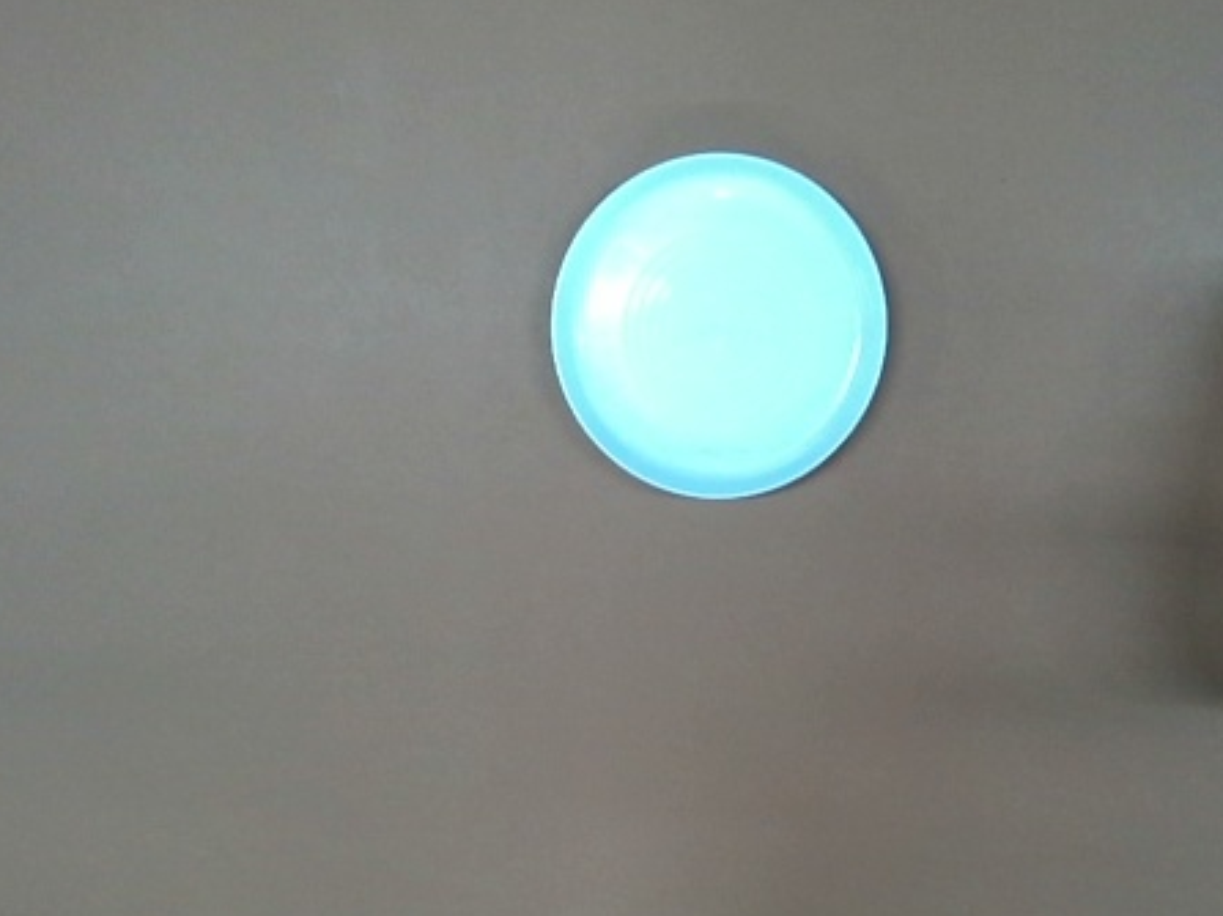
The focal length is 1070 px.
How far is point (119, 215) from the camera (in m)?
0.604
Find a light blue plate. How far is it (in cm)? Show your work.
Location: (719, 308)
Endpoints: (719, 154), (719, 497)
Span in pixels = 497 - 154 = 343 px
Real span ≈ 18.5 cm
Depth = focal length · real span / span in pixels = 1070 · 18.5 / 343 = 57.7 cm
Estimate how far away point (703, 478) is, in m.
0.611
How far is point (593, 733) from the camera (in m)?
0.659
